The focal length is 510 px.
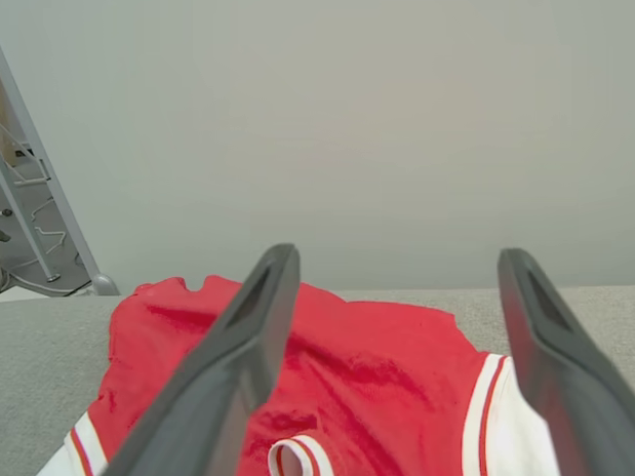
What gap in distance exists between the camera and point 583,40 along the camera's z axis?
0.45 meters

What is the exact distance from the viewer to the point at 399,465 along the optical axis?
23.5 centimetres

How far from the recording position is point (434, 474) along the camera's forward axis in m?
0.23

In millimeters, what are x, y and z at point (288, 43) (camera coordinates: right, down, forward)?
(-32, -218, 560)

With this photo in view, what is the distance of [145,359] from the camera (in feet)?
1.28

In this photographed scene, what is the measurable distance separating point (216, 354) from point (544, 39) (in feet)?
1.63

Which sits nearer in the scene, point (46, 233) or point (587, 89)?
point (587, 89)

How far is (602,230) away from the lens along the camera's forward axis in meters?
0.53

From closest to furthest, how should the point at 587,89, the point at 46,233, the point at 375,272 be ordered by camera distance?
1. the point at 587,89
2. the point at 375,272
3. the point at 46,233

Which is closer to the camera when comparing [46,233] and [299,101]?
[299,101]

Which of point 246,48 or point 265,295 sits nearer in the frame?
point 265,295

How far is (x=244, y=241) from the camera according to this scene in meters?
0.72

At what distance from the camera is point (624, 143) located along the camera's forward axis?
1.582ft

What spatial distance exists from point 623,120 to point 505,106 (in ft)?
0.39

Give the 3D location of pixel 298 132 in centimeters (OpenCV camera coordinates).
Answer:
(-2.3, -12.7, 61.0)

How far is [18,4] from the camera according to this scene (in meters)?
0.67

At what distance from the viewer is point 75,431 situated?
0.31 meters

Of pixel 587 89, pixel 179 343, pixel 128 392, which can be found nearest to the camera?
pixel 128 392

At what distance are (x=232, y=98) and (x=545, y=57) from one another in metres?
0.36

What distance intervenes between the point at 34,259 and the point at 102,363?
1316 millimetres

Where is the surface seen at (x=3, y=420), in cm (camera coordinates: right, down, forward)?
(-21.7, 12.6, 37.9)

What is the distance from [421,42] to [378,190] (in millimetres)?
180

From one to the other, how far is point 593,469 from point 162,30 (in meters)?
0.65
